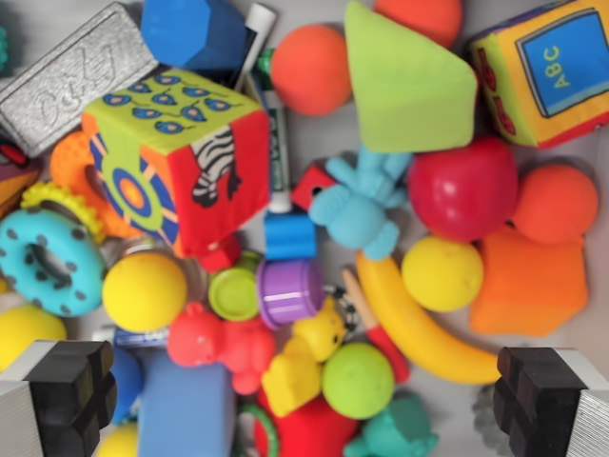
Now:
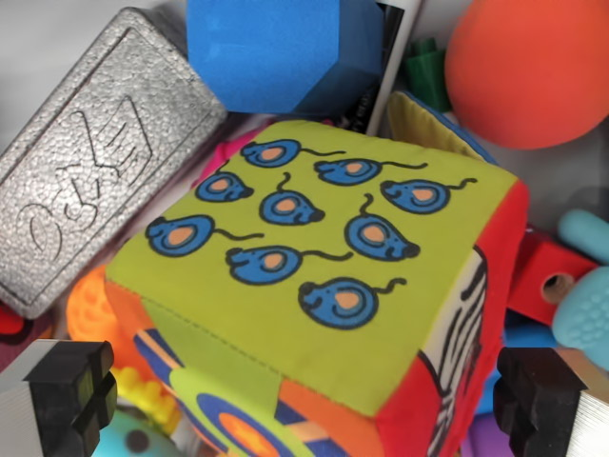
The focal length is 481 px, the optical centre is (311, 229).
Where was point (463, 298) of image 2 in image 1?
[216, 137]
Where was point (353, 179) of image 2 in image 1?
[195, 95]
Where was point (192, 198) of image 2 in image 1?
[126, 89]
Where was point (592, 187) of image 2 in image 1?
[351, 150]
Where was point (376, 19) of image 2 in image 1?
[240, 33]
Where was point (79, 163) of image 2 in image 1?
[75, 75]
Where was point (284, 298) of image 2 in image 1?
[150, 124]
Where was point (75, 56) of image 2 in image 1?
[84, 19]
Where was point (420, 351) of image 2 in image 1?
[189, 144]
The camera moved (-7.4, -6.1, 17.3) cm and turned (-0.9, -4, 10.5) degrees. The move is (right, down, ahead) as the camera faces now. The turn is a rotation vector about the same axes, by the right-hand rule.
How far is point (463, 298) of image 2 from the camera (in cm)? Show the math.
Match in image 1: (216, 137)
Lens distortion: small
With the camera's turn undone = (216, 137) rotated by (0.9, 4, -10.5) degrees = (234, 146)
Shift in x = 234 − 463 = -229 px
Pixels from centre = 234 − 311 = -77 px
Depth = (focal length × move right − pixels from centre × move ahead) ÷ shift = (481 × (-7.4) − (-77) × 17.3) ÷ (-229) = (-3559.4 − (-1332.1)) ÷ (-229) = -2227.3 ÷ (-229) = 9.7 cm
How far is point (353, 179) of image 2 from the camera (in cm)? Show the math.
Match in image 1: (195, 95)
Lens distortion: small
With the camera's turn undone = (195, 95) rotated by (0.9, 4, -10.5) degrees = (207, 109)
Shift in x = 207 − 353 = -146 px
Pixels from centre = 207 − 311 = -104 px
Depth = (focal length × move right − pixels from centre × move ahead) ÷ shift = (481 × (-7.4) − (-104) × 17.3) ÷ (-146) = (-3559.4 − (-1799.2)) ÷ (-146) = -1760.2 ÷ (-146) = 12.1 cm
